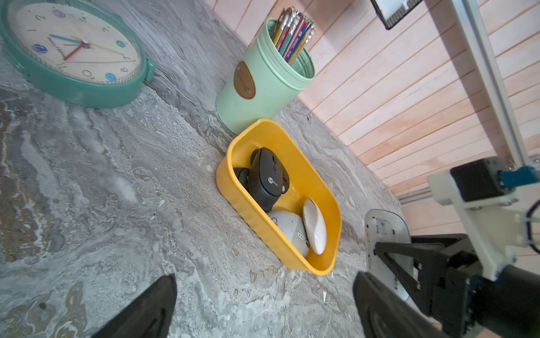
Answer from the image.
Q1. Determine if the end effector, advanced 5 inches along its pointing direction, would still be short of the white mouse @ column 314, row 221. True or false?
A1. True

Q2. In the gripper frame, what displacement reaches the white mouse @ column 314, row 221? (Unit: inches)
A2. It's 3.2 inches right, 4.9 inches down and 7.4 inches forward.

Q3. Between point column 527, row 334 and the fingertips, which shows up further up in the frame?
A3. The fingertips are further up in the frame.

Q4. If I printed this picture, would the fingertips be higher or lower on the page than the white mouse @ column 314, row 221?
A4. In the picture, the fingertips appear lower than the white mouse @ column 314, row 221.

